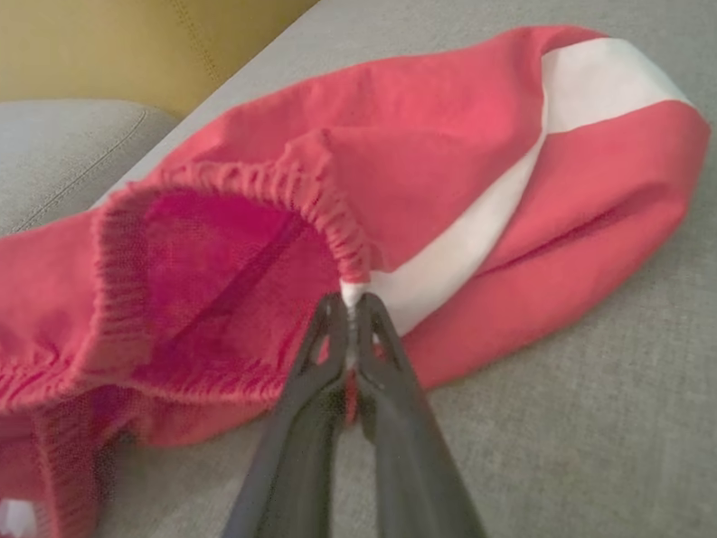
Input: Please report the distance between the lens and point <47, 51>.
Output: 23 in
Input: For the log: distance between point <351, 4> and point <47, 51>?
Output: 18 in
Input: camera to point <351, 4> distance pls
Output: 16 in
